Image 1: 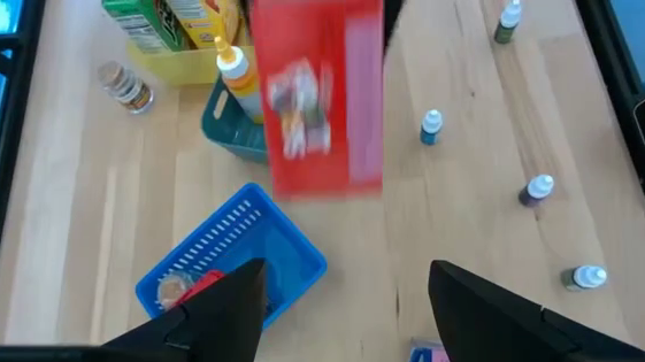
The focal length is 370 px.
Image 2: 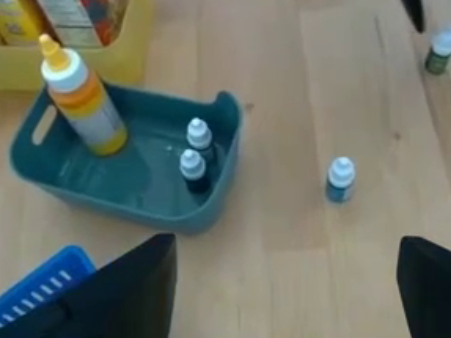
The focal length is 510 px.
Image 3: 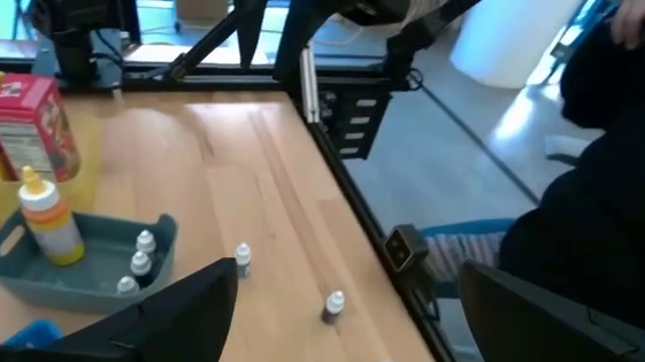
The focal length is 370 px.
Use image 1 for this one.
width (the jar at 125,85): 37 millimeters
